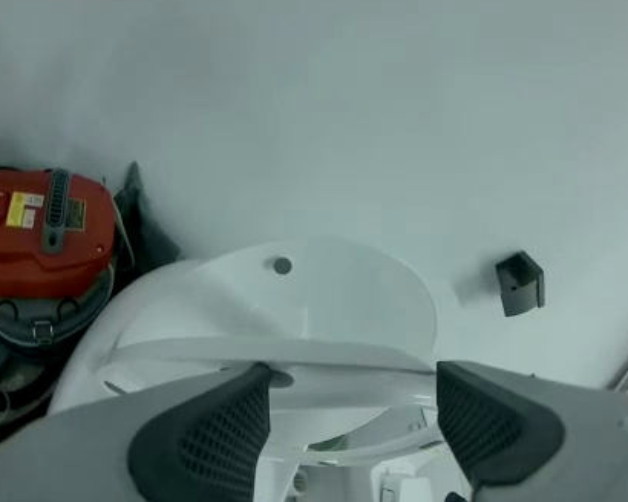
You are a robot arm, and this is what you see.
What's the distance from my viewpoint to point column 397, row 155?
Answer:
434 millimetres.
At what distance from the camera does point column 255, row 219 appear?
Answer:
546 millimetres.
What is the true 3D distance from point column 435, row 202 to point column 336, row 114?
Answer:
291 millimetres.
